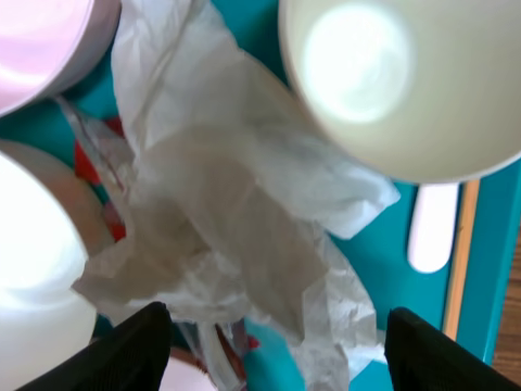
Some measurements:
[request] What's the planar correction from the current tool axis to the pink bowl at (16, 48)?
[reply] left 0.12 metres, up 0.06 metres
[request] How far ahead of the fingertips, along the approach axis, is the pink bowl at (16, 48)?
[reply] 0.10 metres
